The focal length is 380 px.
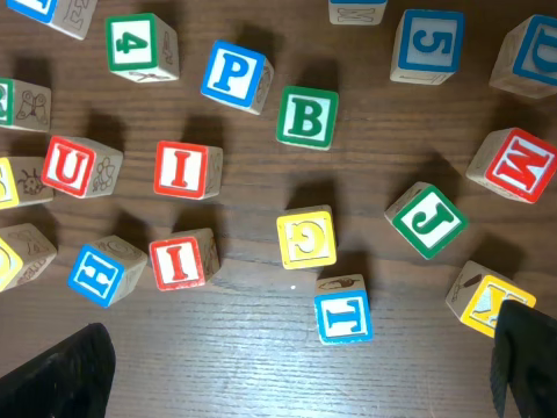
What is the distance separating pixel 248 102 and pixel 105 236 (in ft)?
0.458

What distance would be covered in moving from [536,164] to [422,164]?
0.058m

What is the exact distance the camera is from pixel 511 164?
18.7 centimetres

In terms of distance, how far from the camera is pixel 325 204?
23.4 cm

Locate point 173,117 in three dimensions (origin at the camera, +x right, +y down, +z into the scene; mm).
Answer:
(-67, -59, 244)

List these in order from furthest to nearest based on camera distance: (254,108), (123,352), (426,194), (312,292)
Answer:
(123,352) > (312,292) > (254,108) > (426,194)

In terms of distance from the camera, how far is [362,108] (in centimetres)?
22.5

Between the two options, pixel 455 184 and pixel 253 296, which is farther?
pixel 253 296

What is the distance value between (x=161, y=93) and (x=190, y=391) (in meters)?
0.204

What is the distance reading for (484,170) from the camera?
193 millimetres

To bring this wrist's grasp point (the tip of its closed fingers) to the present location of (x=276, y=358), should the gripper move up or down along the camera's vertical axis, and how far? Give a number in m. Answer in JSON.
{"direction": "down", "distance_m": 0.065}

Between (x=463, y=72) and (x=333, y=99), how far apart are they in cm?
8.3

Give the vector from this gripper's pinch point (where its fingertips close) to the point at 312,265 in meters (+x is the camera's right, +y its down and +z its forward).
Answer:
(0.016, -0.003, 0.116)

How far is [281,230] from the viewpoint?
211 mm

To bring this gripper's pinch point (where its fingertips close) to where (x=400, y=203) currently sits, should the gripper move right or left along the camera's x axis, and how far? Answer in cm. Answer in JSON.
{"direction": "right", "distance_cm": 6.6}

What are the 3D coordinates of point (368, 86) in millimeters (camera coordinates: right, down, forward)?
(54, -73, 223)

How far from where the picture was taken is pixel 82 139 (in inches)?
9.42

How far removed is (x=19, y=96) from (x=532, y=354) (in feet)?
0.915

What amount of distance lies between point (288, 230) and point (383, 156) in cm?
7.5

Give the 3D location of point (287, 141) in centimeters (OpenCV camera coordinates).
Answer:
(0.5, -3.7, 20.5)

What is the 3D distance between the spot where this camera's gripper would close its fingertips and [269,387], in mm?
183

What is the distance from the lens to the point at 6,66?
0.846ft

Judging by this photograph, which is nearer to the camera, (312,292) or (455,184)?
(455,184)

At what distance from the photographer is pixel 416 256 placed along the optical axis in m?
0.230

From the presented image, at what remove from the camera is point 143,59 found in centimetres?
21.2

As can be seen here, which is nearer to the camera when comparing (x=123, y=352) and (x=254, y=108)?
(x=254, y=108)

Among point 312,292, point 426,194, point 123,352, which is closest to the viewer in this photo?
point 426,194
